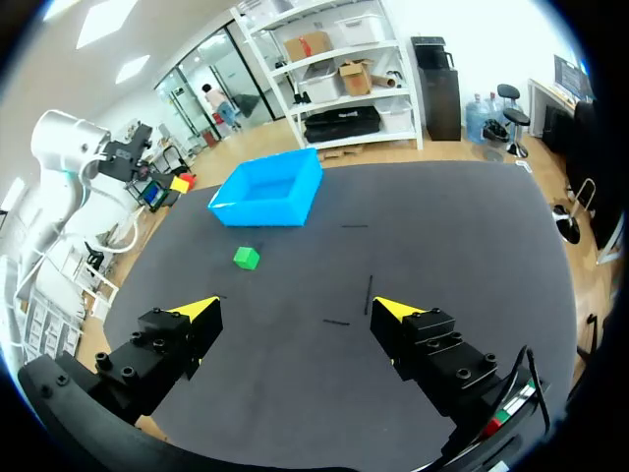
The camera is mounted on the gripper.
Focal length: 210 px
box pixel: <257, 215>
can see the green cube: yes
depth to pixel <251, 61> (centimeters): 263
